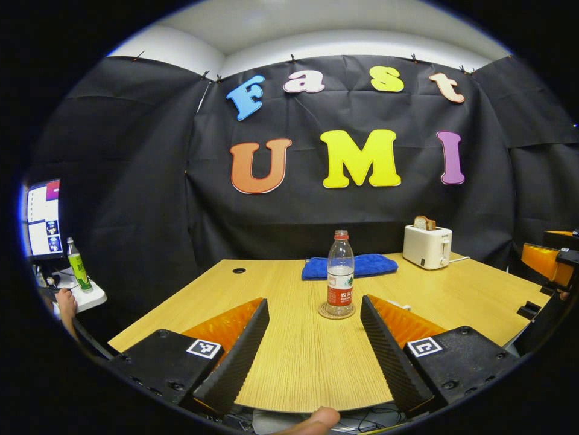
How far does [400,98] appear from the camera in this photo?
67.8 cm

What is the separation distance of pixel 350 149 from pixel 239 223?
61.5 cm

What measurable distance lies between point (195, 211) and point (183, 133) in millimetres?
472

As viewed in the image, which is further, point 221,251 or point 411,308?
point 221,251

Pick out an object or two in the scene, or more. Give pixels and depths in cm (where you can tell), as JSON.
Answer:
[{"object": "light wood-grain table", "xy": [295, 362], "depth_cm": 23.0}, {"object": "green bottle", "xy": [76, 264]}, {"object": "round woven coaster", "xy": [324, 311], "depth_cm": 38.7}, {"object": "small white teapot", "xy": [407, 307]}, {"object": "lit monitor", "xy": [44, 215]}, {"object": "folded blue cloth", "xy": [370, 265], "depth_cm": 59.2}]

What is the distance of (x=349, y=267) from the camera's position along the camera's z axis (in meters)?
0.364

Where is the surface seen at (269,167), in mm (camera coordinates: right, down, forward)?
(-92, -253, 839)

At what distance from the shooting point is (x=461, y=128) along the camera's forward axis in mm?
575

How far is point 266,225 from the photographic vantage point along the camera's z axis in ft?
2.755

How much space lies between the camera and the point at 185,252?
0.833 m

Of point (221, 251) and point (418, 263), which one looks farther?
point (221, 251)

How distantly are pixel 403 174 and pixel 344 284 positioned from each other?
2.063ft

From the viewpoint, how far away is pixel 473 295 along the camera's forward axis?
28.8 centimetres

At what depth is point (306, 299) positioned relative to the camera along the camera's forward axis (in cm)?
46.6

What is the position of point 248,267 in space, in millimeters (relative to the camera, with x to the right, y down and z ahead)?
(-169, 228, 745)

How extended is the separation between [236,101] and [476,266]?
147.3 centimetres

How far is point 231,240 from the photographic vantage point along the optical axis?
2.937 ft
